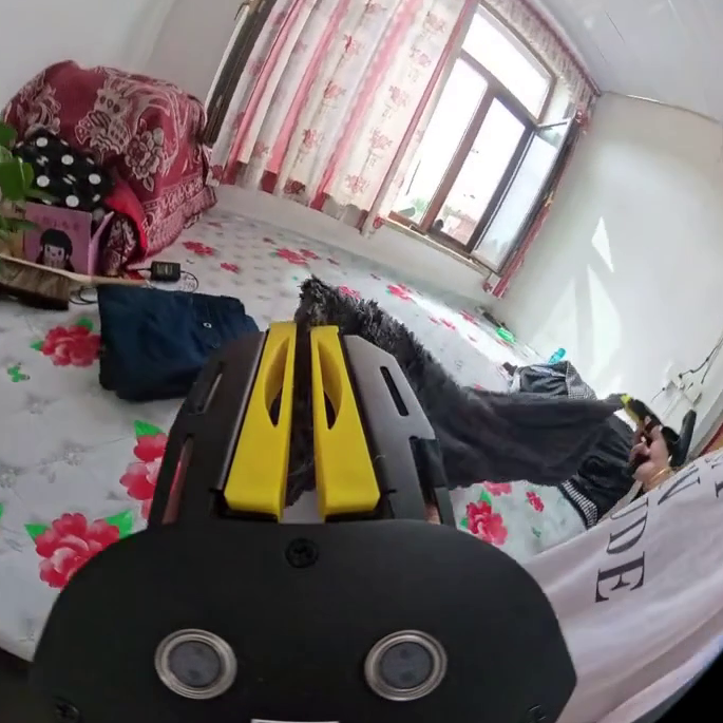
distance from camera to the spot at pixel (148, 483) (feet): 1.3
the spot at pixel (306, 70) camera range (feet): 3.9
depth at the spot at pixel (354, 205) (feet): 6.4
